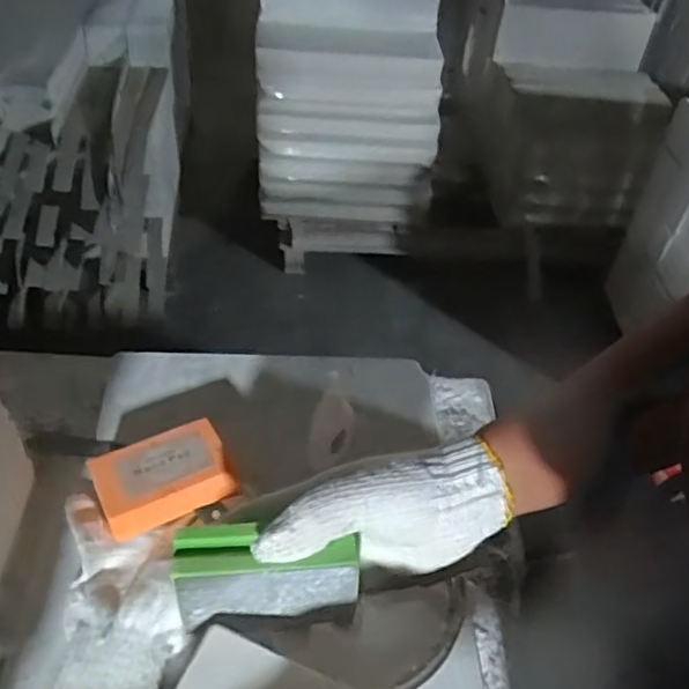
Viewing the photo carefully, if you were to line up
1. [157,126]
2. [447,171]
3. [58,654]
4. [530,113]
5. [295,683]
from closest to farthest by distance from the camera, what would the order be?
1. [295,683]
2. [58,654]
3. [157,126]
4. [530,113]
5. [447,171]

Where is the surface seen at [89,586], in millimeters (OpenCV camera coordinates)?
(-169, 161, 441)

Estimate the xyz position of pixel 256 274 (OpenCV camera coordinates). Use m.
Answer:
(-0.263, -0.208, 1.977)

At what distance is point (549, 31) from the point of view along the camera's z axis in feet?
5.900

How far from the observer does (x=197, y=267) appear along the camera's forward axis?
1.928 m

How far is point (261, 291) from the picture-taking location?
1977mm

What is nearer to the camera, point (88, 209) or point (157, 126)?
point (88, 209)

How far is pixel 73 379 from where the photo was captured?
0.584m

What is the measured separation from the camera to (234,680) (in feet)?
1.043

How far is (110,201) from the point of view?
4.791 feet

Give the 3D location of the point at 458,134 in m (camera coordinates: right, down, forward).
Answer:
(0.362, -0.667, 2.113)

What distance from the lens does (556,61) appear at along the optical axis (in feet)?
5.870

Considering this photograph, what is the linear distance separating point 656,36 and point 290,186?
126.3 cm

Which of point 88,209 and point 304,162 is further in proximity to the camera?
point 304,162

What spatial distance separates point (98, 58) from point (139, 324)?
0.784 metres

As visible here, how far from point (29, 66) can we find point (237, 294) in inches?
30.32

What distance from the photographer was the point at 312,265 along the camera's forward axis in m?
1.966

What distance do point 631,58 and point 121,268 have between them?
1.463 m

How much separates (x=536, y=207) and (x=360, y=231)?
19.45 inches

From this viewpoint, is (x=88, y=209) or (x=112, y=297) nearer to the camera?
(x=88, y=209)

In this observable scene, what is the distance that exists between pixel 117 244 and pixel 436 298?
90.1cm

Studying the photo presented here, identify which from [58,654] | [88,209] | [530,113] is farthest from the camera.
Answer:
[530,113]

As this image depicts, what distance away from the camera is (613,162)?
1.764 m
